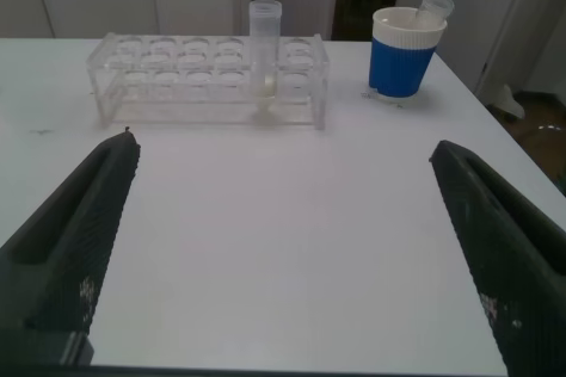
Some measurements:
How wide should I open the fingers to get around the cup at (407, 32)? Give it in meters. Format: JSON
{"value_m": 0.063}
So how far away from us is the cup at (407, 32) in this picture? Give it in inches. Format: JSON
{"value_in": 15.6}
